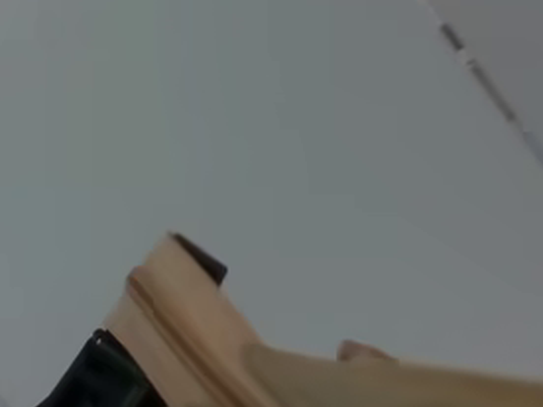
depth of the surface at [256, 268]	81.8 centimeters
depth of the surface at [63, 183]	78.5 centimeters
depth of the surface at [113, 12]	80.0 centimeters
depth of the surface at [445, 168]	86.0 centimeters
